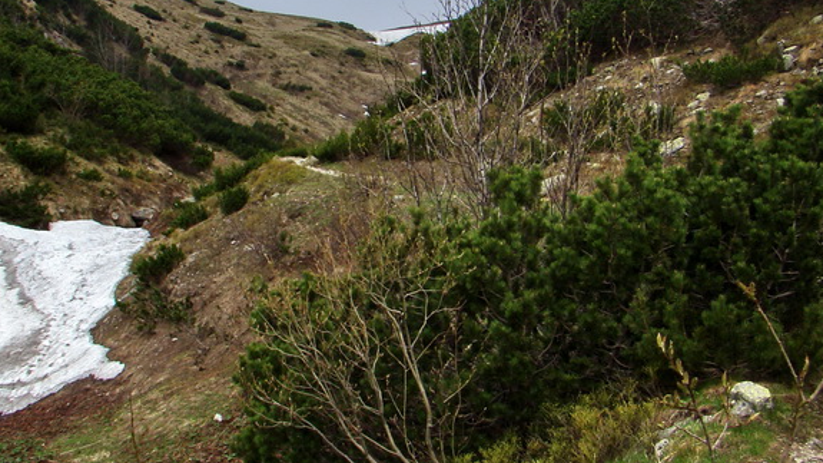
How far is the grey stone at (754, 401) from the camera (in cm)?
393.4
